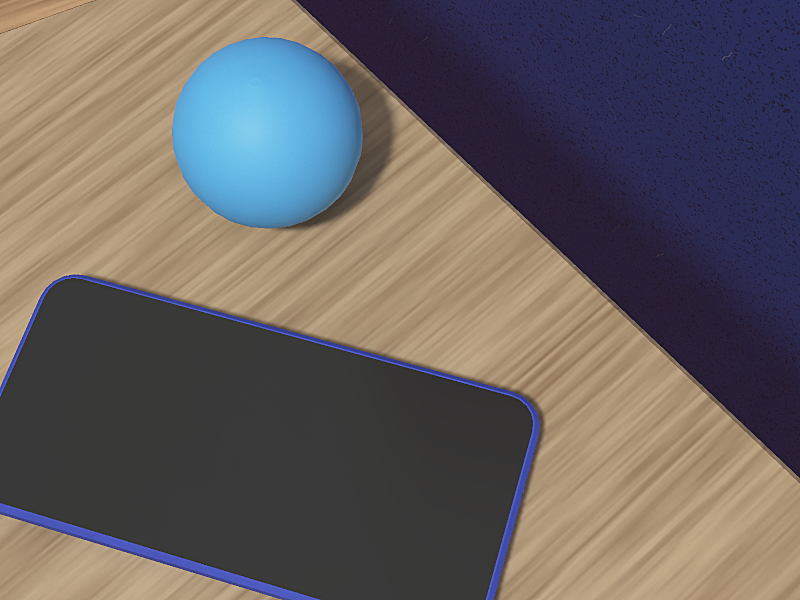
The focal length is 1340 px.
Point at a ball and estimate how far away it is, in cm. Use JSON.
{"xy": [267, 132], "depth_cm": 37.3}
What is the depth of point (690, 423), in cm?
39.0
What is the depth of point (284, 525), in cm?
37.4
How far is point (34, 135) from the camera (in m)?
0.437
